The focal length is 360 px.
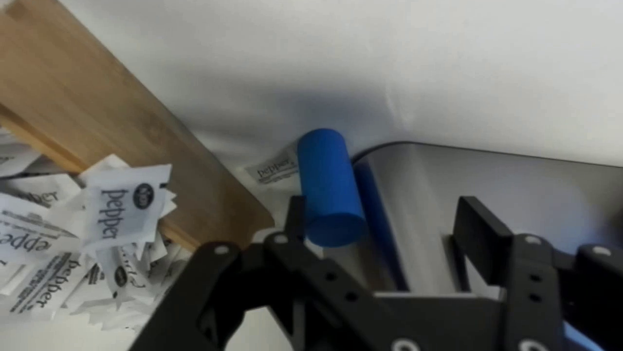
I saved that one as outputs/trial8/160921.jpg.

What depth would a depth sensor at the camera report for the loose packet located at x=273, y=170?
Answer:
0.224m
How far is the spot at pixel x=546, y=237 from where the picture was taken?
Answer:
0.189m
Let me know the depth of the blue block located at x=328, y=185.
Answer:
0.174m
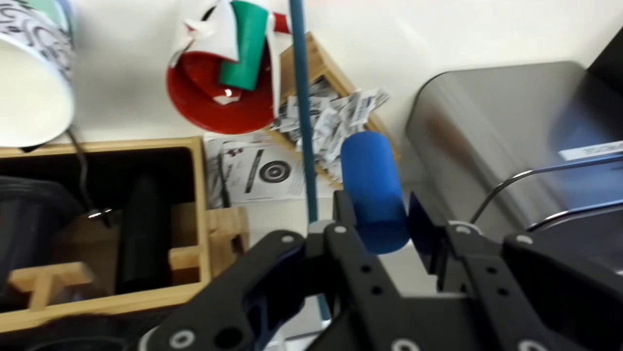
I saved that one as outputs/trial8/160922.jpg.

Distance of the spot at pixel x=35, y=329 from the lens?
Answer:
0.268m
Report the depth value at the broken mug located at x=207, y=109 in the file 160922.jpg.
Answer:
0.277m
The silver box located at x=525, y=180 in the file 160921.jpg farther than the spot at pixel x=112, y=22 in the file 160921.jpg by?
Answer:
0.070m
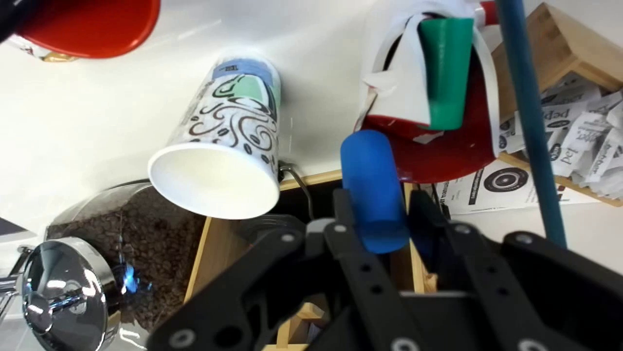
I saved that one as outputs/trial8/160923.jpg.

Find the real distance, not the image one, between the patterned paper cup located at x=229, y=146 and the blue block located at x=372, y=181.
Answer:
0.093m
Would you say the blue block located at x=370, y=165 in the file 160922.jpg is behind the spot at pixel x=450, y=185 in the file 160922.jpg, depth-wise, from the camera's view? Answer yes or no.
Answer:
No
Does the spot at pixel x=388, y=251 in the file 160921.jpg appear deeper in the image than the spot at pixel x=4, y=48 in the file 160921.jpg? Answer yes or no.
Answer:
Yes
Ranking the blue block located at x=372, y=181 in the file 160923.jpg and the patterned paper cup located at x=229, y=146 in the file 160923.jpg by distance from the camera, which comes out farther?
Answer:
The patterned paper cup
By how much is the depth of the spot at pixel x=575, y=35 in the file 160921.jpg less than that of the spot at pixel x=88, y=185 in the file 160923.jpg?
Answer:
0.300m
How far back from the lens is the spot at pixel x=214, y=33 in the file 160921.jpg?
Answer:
0.157m
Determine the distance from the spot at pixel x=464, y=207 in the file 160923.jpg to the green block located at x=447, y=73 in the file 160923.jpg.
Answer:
0.276m
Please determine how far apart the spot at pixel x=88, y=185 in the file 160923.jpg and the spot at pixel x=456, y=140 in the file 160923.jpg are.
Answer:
0.466m
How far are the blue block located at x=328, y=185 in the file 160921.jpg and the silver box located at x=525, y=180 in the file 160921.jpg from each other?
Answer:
0.131m
